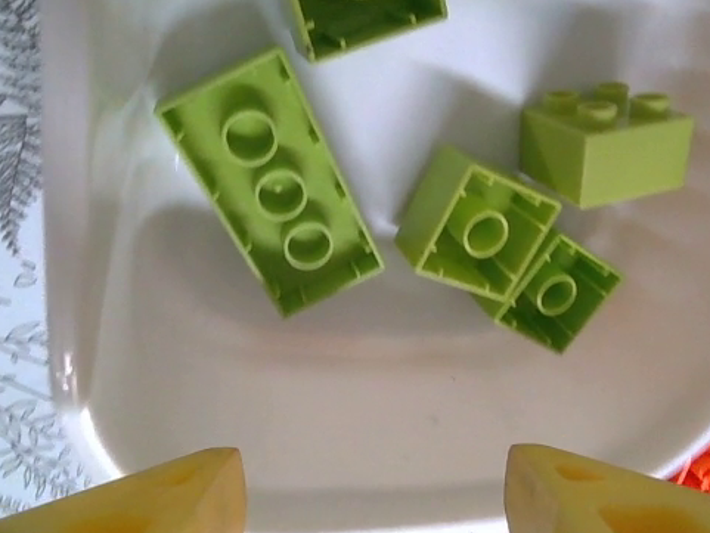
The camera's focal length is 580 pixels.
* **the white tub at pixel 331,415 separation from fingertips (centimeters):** 6.8
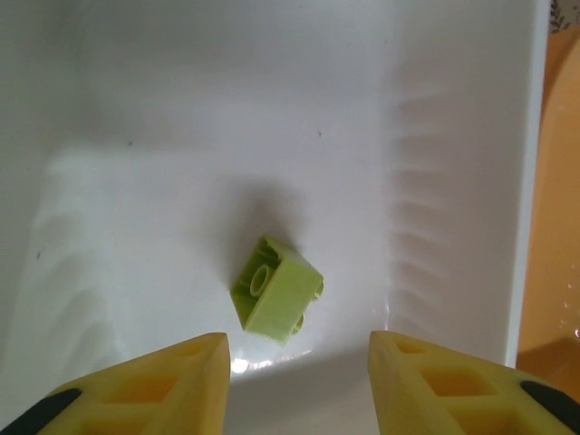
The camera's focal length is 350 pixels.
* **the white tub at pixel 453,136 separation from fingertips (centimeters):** 9.8
